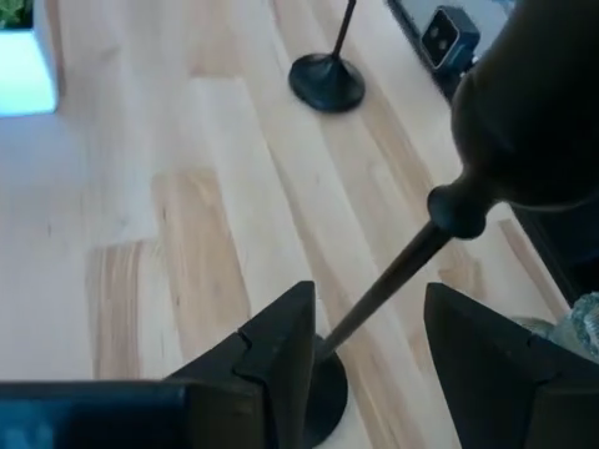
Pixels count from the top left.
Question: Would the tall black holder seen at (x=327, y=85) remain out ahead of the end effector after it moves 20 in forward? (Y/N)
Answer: N

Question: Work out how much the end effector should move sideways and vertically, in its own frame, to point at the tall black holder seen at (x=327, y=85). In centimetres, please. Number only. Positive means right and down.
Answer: (-1.8, -5.2)

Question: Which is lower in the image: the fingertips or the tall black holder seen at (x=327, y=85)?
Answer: the fingertips

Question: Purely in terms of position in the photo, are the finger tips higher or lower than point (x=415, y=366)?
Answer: higher

